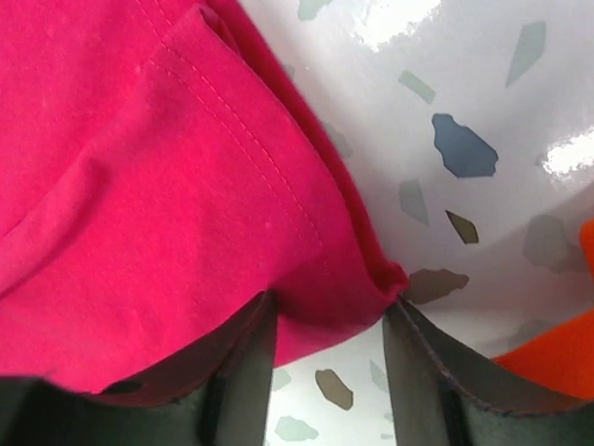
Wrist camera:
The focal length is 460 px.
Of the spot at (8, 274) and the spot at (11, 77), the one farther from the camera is the spot at (8, 274).
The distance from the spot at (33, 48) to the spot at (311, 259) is 0.112 m.
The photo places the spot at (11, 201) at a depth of 0.188 m.
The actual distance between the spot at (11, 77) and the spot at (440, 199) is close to 0.147 m.
